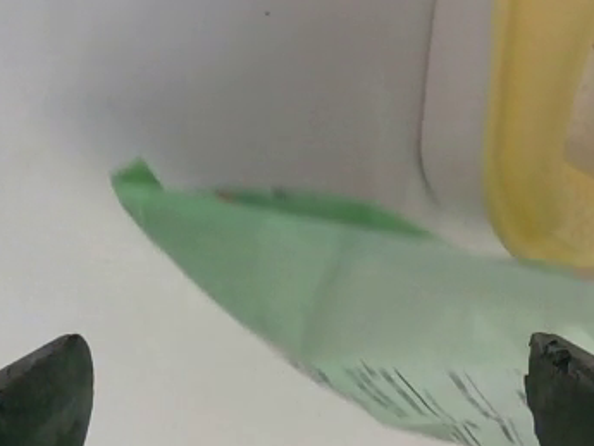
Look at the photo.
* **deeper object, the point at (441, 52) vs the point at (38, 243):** the point at (441, 52)
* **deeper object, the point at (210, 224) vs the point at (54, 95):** the point at (54, 95)
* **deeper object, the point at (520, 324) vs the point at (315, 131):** the point at (315, 131)
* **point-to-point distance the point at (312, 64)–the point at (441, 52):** 98 millimetres
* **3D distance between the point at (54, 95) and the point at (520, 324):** 231 millimetres
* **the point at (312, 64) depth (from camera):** 439 millimetres
